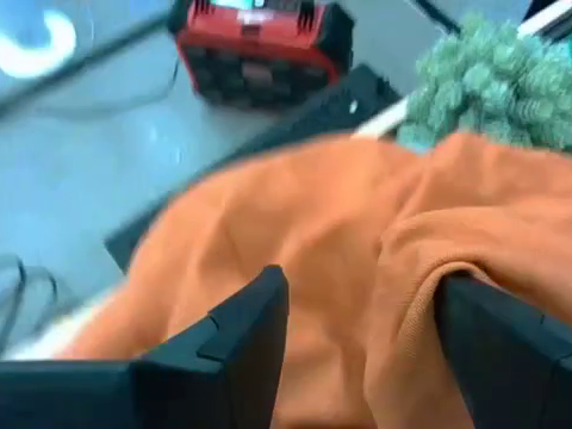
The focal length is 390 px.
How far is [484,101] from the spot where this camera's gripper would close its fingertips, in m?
0.20

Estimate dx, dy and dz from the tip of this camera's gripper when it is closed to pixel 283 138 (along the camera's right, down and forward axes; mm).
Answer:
(-25, -159, 608)

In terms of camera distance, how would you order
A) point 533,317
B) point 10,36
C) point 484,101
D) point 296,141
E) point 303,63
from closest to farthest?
point 533,317 < point 484,101 < point 296,141 < point 303,63 < point 10,36

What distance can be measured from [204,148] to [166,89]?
0.31 metres

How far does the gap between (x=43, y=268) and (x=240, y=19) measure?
3.203 feet

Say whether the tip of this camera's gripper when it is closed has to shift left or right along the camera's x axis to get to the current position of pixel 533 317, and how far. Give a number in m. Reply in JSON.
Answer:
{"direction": "right", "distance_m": 0.025}

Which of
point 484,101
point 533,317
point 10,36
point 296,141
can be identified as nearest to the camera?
point 533,317

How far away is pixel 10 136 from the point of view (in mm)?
1507

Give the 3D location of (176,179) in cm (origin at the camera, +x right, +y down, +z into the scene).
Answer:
(-36.9, -12.0, 136.8)

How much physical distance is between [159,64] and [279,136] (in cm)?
107.4

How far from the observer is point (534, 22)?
15.73 inches

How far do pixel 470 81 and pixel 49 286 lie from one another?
136.2 centimetres

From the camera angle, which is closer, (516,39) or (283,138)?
(516,39)

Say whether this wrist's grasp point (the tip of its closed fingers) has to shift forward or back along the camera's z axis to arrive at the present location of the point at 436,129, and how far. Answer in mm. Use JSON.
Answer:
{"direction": "forward", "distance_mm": 167}

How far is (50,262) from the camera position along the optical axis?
4.254 ft

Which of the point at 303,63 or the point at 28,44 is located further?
the point at 28,44

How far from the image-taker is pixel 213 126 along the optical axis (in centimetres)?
143.6

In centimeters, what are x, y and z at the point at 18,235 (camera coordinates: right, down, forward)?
(-87.2, 6.9, 134.9)

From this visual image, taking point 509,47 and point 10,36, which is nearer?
point 509,47

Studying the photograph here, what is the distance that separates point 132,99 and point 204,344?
162.5 cm

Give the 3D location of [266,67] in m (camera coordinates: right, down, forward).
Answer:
(-0.055, -0.436, 1.158)

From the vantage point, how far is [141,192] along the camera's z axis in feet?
4.48

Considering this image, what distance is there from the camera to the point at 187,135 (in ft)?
4.71

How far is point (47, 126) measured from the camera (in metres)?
1.51

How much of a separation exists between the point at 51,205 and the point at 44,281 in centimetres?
26.6

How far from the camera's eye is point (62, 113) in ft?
5.00

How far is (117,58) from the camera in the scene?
5.255ft
